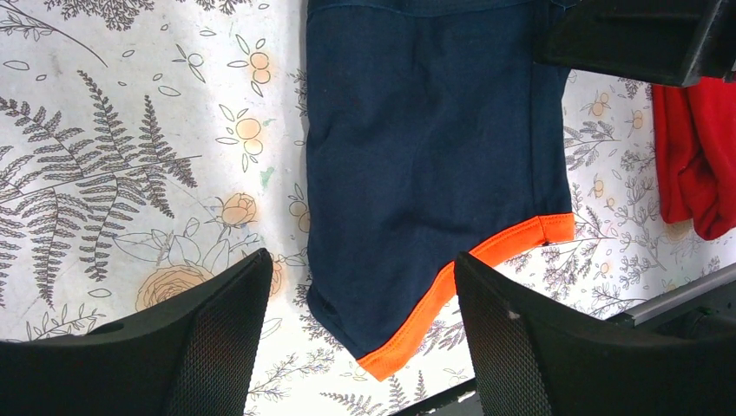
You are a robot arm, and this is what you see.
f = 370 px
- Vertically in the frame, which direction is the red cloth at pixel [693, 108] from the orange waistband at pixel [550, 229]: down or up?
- Up
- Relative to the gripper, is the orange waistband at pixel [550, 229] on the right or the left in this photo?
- Right
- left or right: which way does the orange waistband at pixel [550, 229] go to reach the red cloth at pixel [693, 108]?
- Right
